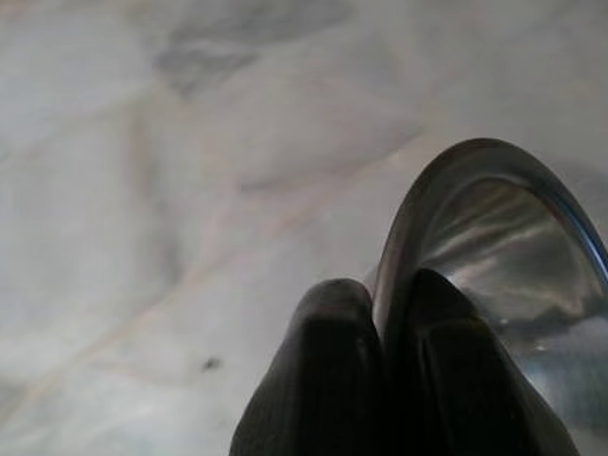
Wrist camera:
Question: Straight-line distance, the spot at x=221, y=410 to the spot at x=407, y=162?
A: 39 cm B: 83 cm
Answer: A

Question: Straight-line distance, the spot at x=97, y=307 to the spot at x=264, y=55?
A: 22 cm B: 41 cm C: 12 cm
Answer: B

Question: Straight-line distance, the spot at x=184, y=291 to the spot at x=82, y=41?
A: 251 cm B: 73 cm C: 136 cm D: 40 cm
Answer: D

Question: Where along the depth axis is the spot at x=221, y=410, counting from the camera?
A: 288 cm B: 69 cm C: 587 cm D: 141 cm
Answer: B

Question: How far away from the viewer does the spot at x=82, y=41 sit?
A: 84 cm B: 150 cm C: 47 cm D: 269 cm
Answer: A

